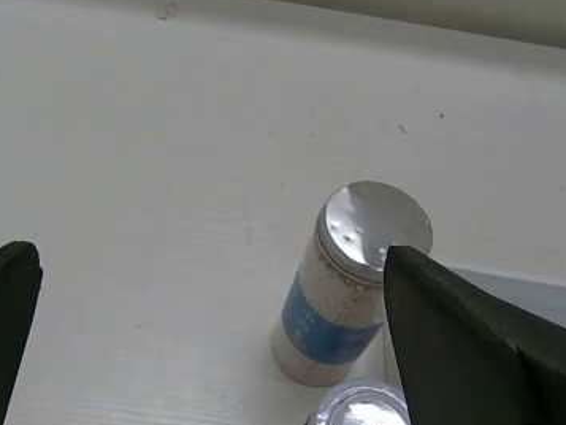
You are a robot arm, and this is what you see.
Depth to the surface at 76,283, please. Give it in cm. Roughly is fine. 43
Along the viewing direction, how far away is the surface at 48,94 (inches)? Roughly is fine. 21
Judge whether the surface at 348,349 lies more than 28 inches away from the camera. Nope
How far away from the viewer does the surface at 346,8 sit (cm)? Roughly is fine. 68
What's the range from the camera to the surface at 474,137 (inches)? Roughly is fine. 23
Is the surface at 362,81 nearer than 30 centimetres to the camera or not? Nope
